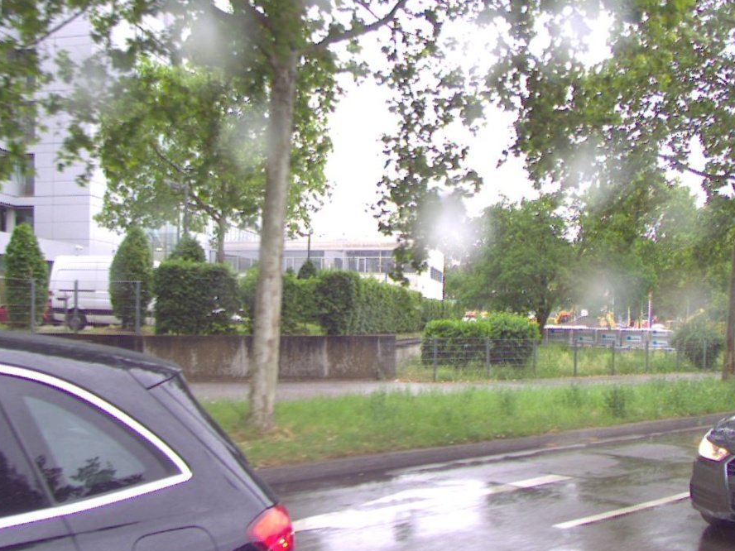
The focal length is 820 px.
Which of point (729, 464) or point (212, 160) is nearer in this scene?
point (729, 464)

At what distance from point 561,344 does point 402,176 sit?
86.9ft

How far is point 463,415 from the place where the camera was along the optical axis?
12.7 m

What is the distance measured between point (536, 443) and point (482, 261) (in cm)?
3161

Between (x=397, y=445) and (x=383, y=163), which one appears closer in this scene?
(x=397, y=445)

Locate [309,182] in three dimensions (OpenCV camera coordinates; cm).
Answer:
(-247, -379, 3535)

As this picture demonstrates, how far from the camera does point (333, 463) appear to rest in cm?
897

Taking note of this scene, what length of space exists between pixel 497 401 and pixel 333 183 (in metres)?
25.7

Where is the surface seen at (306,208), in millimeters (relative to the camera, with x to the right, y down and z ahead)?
(-3054, -3158, 41068)

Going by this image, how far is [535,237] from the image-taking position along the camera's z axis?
42.0 m

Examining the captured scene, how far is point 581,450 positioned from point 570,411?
194 centimetres

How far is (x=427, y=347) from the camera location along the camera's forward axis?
28323 millimetres

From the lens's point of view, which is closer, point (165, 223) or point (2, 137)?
point (2, 137)

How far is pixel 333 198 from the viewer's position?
38544 millimetres

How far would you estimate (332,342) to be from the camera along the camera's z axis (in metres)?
23.4

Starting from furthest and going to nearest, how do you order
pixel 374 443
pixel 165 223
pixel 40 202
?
pixel 40 202, pixel 165 223, pixel 374 443

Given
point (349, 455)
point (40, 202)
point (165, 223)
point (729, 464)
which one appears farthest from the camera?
point (40, 202)

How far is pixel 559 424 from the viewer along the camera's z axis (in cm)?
1244

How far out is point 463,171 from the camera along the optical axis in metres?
15.2

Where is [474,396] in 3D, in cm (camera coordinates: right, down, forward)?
(199, 219, 1537)

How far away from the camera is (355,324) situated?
25.3m

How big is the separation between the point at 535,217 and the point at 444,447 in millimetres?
32380

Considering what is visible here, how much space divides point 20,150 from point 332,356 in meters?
12.7
